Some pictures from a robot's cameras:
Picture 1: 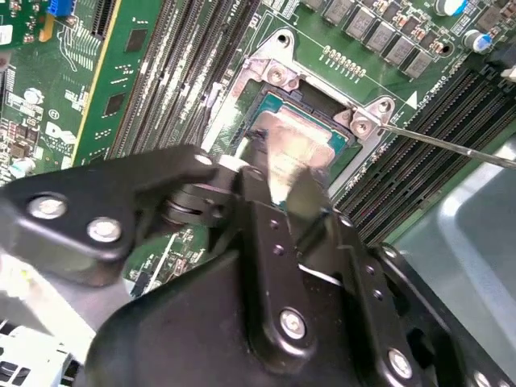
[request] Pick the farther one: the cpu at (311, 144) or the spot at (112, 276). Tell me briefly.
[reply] The cpu at (311, 144), by depth.
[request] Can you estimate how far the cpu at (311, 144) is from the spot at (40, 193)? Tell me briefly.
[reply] roughly 12 cm
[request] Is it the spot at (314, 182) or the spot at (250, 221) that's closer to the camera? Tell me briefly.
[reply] the spot at (250, 221)
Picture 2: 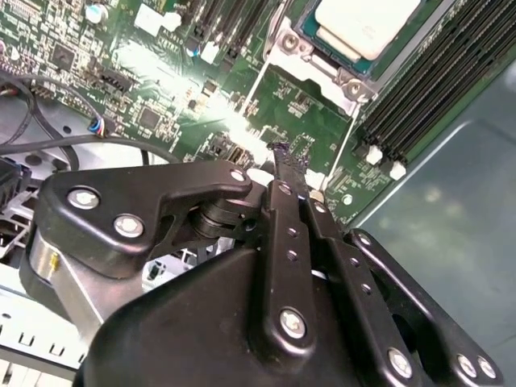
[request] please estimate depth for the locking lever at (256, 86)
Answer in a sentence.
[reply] The locking lever at (256, 86) sits about 19 cm away.
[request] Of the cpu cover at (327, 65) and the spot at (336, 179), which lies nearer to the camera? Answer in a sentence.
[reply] The cpu cover at (327, 65) is nearer.
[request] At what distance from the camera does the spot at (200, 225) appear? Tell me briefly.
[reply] Looks like 11 cm.
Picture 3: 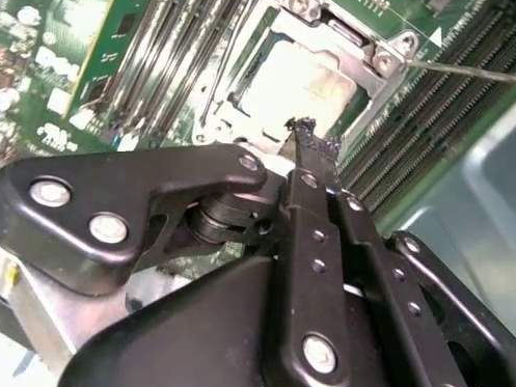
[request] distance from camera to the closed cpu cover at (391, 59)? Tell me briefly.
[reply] Estimated at 18 cm.
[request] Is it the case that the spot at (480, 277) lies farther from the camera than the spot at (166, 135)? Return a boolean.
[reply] false
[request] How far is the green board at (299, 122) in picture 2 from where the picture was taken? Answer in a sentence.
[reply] I'd estimate 20 cm.
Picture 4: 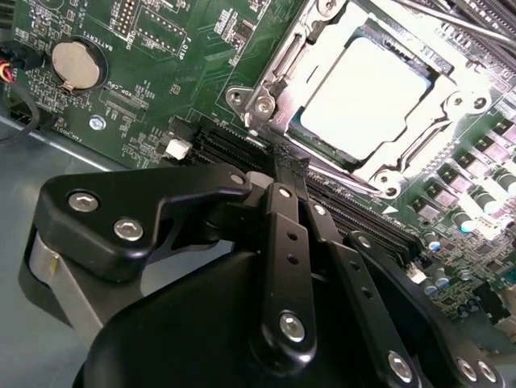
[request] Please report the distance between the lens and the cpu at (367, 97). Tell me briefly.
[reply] Depth: 14 cm.
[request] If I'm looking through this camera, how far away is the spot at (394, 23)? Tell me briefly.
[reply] 12 cm from the camera.
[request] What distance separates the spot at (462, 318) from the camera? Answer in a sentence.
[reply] The spot at (462, 318) sits about 22 cm away.
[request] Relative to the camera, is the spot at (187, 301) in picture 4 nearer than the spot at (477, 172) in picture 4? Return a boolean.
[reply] true
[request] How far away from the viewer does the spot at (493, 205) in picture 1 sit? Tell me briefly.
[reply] Depth: 15 cm.
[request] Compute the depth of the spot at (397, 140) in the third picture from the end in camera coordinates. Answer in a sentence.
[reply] It's roughly 21 cm from the lens.
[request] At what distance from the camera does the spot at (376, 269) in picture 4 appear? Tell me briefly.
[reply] Roughly 11 cm.
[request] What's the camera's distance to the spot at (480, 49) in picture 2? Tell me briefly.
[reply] Looks like 18 cm.
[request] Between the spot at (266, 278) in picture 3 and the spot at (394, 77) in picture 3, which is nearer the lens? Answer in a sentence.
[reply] The nearer one is the spot at (266, 278) in picture 3.
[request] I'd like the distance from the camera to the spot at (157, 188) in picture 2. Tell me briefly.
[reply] 9 cm, roughly.
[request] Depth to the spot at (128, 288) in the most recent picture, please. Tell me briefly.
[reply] Looks like 7 cm.
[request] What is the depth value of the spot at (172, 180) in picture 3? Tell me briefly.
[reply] Maybe 9 cm.
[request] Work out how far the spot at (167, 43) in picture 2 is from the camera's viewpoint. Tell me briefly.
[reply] About 18 cm.
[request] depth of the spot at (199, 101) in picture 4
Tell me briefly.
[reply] Looks like 15 cm.
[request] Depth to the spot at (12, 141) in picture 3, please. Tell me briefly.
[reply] 22 cm from the camera.
